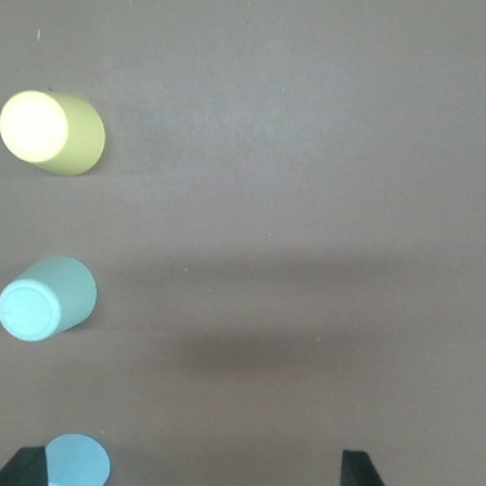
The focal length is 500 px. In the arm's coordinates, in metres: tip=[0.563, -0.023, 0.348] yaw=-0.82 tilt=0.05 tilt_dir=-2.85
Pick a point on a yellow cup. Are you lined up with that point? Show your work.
Yellow cup: at (50, 133)
Spot straight below the gripper: (226, 283)
Gap right in the image ≈ -0.137 m
Gap up in the image ≈ 0.140 m
Image right, in the arm's axes = (cos(yaw), sin(yaw)) = (cos(-0.82), sin(-0.82)) = (0.682, -0.731)
Image up, in the arm's axes = (-sin(yaw), cos(yaw)) = (0.731, 0.682)
Move = gap right × image right + gap up × image up = -0.137 × (0.682, -0.731) + 0.140 × (0.731, 0.682) = (0.009, 0.196) m
New position = tip + move = (0.563, -0.023) + (0.009, 0.196) = (0.572, 0.173) m
Distance to move = √(0.009² + 0.196²) = 0.196 m
Lined up (within 0.02 m)? 0.196 ≥ 0.02, so no
